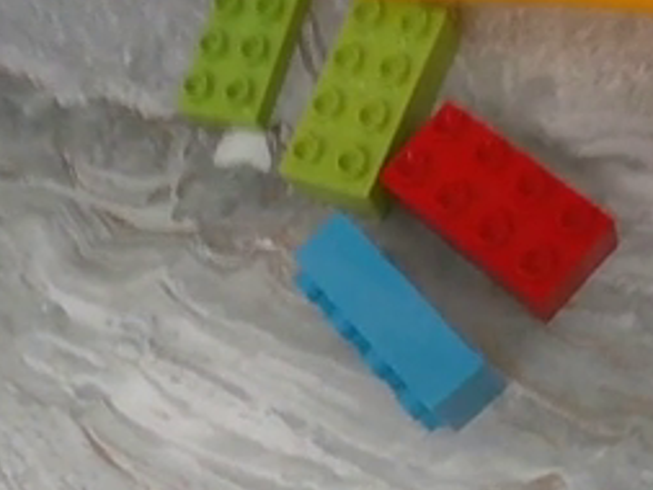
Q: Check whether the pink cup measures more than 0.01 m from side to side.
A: Not in the image
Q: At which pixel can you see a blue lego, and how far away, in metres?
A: (393, 318), 0.275 m
